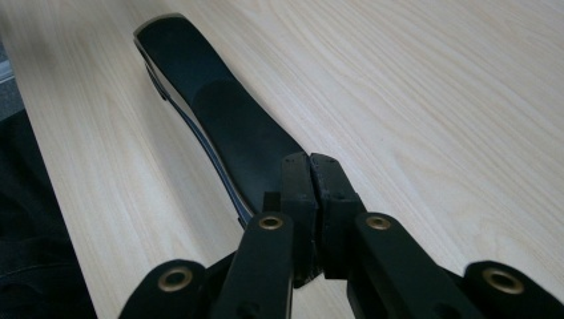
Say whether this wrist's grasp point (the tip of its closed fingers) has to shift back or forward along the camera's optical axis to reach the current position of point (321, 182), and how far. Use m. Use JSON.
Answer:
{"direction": "back", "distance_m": 0.025}

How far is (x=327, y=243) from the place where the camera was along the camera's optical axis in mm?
80

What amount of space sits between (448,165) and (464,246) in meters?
0.061

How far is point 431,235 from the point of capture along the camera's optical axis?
204 mm

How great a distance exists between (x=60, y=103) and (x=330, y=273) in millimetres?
296

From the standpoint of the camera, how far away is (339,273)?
0.081 m

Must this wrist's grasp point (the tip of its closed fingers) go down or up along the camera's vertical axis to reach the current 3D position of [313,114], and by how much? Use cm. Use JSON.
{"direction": "up", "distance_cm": 4.4}

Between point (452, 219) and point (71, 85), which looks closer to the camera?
point (452, 219)

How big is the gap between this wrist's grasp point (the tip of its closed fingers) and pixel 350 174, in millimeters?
121

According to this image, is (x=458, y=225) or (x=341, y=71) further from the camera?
(x=341, y=71)

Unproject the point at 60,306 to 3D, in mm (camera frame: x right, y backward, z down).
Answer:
(-165, -215, 110)

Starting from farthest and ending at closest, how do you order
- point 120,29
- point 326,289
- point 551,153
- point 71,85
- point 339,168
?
1. point 120,29
2. point 71,85
3. point 551,153
4. point 326,289
5. point 339,168

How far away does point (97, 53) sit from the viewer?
0.939ft

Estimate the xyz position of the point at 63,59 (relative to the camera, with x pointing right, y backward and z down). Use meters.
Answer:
(-0.217, -0.285, -0.100)

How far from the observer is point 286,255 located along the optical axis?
6.1cm

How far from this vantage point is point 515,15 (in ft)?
0.935

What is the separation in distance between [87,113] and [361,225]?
27.5cm

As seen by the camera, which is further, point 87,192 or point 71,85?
point 71,85

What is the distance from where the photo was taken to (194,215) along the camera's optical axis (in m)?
0.216

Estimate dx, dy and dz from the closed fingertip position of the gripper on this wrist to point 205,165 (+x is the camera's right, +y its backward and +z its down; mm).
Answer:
(-70, -120, -2)

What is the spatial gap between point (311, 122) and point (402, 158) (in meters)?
0.078

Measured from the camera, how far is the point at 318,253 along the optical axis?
0.270 feet

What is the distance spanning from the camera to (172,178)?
22.9cm

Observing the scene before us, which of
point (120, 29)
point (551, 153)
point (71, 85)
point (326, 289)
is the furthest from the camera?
point (120, 29)

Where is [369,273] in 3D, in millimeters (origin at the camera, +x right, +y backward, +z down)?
(20, -64, 26)

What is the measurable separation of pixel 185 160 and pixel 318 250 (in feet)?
0.587

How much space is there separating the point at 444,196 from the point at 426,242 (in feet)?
0.129
